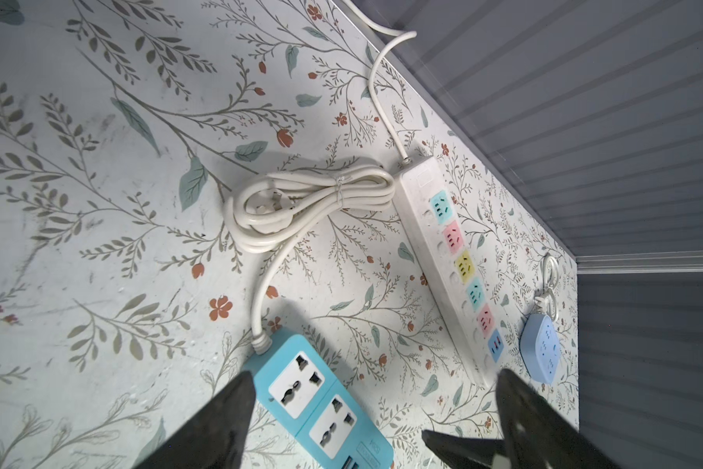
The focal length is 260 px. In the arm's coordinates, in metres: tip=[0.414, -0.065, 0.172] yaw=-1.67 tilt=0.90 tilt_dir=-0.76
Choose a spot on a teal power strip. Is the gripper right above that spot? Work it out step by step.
Teal power strip: at (300, 389)
Where the gripper would land: (258, 336)
Offset right in the image ≈ 0.031 m
Offset up in the image ≈ -0.039 m
Image right, in the arm's axes = (cos(yaw), sin(yaw)) = (cos(-1.67), sin(-1.67)) = (-0.099, -0.995)
Image up, in the arm's axes = (-sin(yaw), cos(yaw)) = (0.995, -0.099)
Move = offset right × image right + offset up × image up = 0.031 × (-0.099, -0.995) + (-0.039) × (0.995, -0.099) = (-0.042, -0.027) m
Target = tip + move = (0.414, -0.065) + (-0.042, -0.027) = (0.372, -0.092) m
Distance to move = √((-0.042)² + (-0.027)²) = 0.050 m
Lined up (within 0.02 m)? 0.050 ≥ 0.02, so no
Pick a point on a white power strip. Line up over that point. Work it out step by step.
White power strip: at (422, 202)
Where the gripper would land: (258, 336)
Offset right in the image ≈ 0.173 m
Offset up in the image ≈ 0.131 m
Image right, in the arm's axes = (cos(yaw), sin(yaw)) = (cos(-1.67), sin(-1.67)) = (-0.099, -0.995)
Image up, in the arm's axes = (-sin(yaw), cos(yaw)) = (0.995, -0.099)
Move = offset right × image right + offset up × image up = 0.173 × (-0.099, -0.995) + 0.131 × (0.995, -0.099) = (0.113, -0.185) m
Target = tip + move = (0.414, -0.065) + (0.113, -0.185) = (0.527, -0.250) m
Distance to move = √(0.113² + (-0.185)²) = 0.217 m
Lined up to begin with (within 0.02 m)? 0.217 ≥ 0.02, so no
